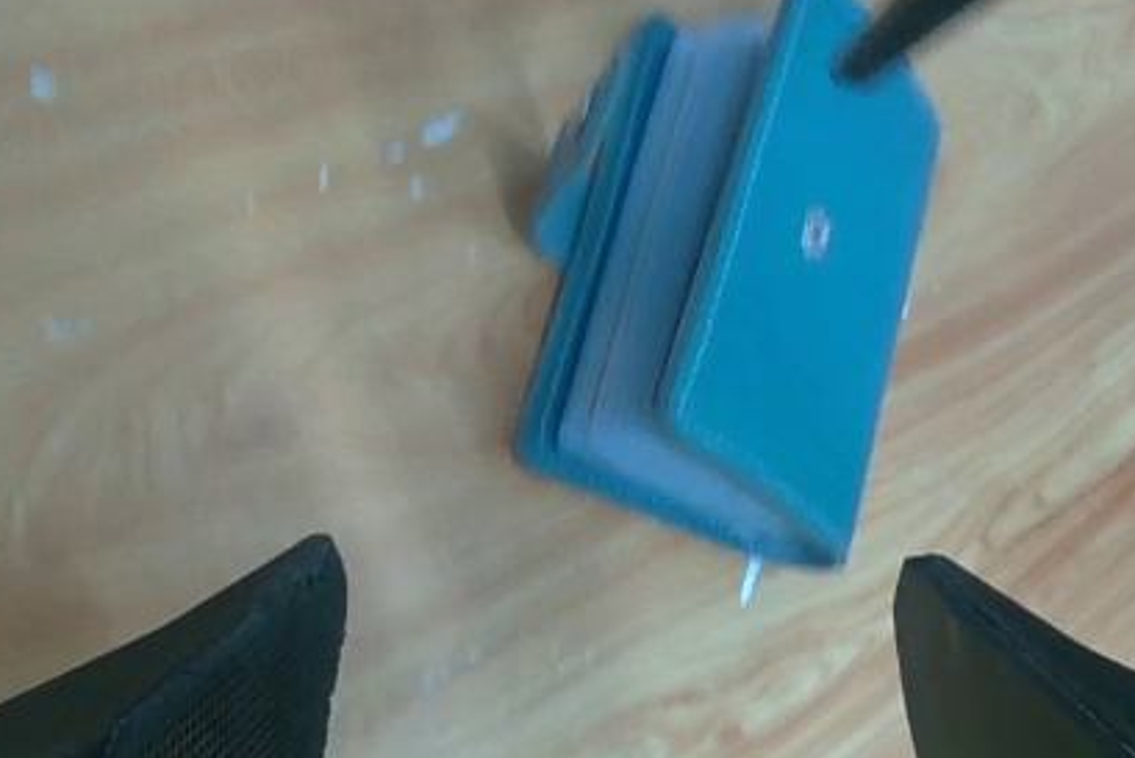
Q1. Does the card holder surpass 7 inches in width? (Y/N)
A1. N

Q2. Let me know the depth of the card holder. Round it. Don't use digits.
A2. eight inches

